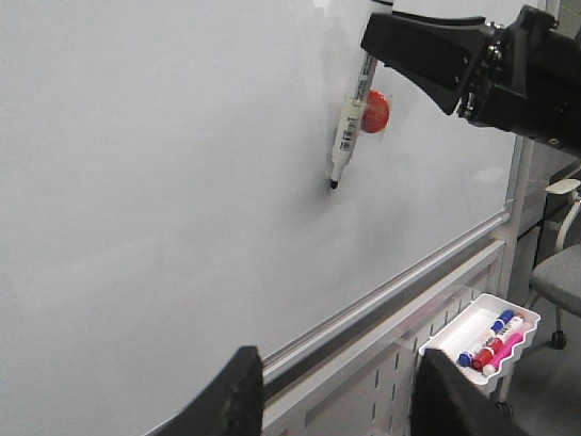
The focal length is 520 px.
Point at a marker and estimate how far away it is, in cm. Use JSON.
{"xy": [356, 100], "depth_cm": 34.1}
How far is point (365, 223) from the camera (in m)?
0.442
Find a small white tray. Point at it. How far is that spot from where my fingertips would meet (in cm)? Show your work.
Where the fingertips would meet: pixel (340, 383), depth ~ 11.6 cm
Small white tray: pixel (455, 336), depth ~ 67.2 cm
Forward = object depth - fingertip depth = 67.2 - 11.6 = 55.6 cm
Right of the fingertips ~ 14.6 cm
Down from the fingertips ~ 9.7 cm
Straight-line distance = sqrt(forward**2 + right**2 + down**2) = sqrt(55.6**2 + 14.6**2 + 9.7**2) = 58.3 cm
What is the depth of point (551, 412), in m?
1.580
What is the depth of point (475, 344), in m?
0.659
